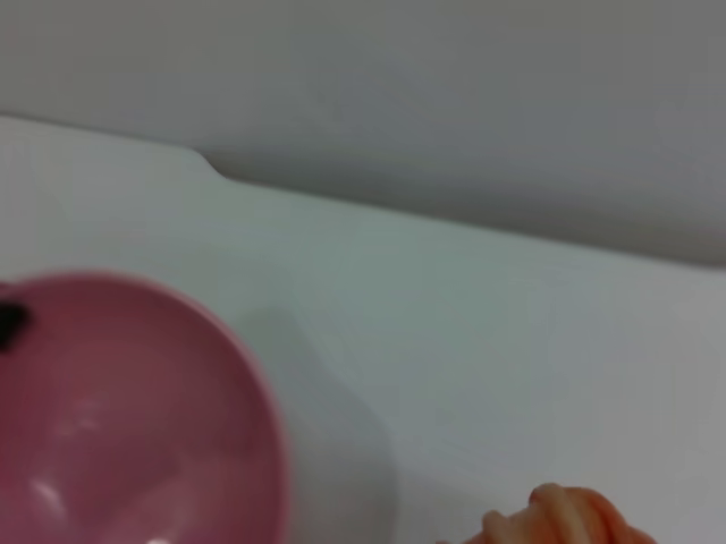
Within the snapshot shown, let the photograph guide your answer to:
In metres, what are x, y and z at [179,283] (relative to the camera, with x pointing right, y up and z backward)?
(-0.115, -0.006, -0.413)

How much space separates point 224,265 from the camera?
0.419 metres

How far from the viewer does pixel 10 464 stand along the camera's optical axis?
31.6 centimetres

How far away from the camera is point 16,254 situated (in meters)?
0.449

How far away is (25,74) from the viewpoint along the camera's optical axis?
517 millimetres

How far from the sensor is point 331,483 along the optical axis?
1.076ft

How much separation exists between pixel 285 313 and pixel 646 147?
0.212 metres

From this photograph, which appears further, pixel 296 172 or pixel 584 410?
pixel 296 172

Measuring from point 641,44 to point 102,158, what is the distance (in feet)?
1.239

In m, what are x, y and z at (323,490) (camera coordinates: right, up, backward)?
(-0.022, -0.103, -0.326)

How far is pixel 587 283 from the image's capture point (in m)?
0.379

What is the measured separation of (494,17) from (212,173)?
23.3 cm

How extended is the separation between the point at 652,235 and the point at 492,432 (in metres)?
0.156

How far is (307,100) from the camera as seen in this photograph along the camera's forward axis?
0.422 meters

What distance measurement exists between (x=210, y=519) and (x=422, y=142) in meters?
0.239

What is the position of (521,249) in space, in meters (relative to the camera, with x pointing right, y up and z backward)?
(0.087, 0.014, -0.399)

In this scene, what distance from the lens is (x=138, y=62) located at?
45.8 cm

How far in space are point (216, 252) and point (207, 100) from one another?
4.22 inches

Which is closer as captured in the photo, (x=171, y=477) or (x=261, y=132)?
(x=171, y=477)

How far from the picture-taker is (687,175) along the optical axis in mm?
360

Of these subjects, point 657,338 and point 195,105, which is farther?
point 195,105
